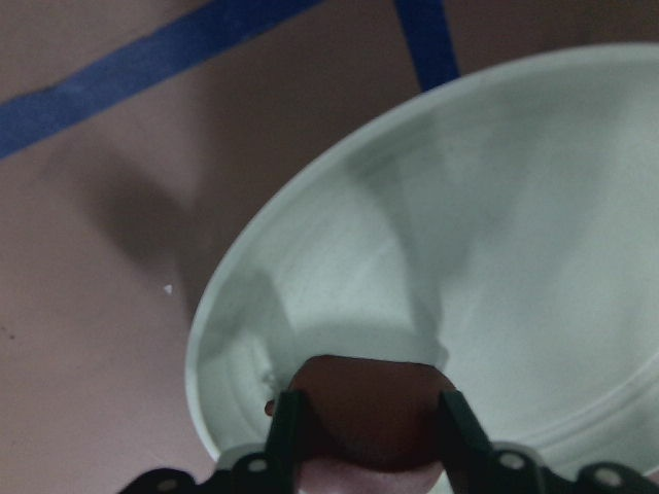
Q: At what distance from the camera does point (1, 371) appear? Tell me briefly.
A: In camera coordinates, point (1, 371) has a depth of 15.7 centimetres.
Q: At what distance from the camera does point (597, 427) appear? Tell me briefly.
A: In camera coordinates, point (597, 427) has a depth of 20.0 centimetres.
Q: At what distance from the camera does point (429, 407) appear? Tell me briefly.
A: In camera coordinates, point (429, 407) has a depth of 14.6 centimetres.
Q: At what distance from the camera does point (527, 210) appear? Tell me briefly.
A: In camera coordinates, point (527, 210) has a depth of 13.9 centimetres.
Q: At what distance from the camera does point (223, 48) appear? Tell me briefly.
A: In camera coordinates, point (223, 48) has a depth of 10.8 centimetres.
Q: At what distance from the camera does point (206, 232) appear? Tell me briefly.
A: In camera coordinates, point (206, 232) has a depth of 13.5 centimetres.
